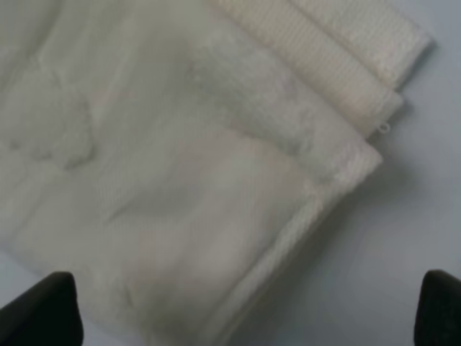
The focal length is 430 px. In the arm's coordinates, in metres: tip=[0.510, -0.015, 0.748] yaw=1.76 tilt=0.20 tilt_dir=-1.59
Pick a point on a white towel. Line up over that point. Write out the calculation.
White towel: pixel (382, 37)
Where the gripper would land: (252, 263)
Error right in the image ~ 0.032 m
Error up in the image ~ 0.064 m
Image right, in the arm's axes = (cos(yaw), sin(yaw)) = (cos(1.76), sin(1.76)) = (-0.188, 0.982)
Image up, in the arm's axes = (-sin(yaw), cos(yaw)) = (-0.982, -0.188)
Move = error right * image right + error up * image up = 0.032 * (-0.188, 0.982) + 0.064 * (-0.982, -0.188) = (-0.069, 0.019) m
Target = tip + move = (0.510, -0.015) + (-0.069, 0.019) = (0.441, 0.004) m
Distance to move = sqrt((-0.069)**2 + 0.019**2) = 0.072 m
Already lined up (within 0.02 m)? 0.072 >= 0.02, so no
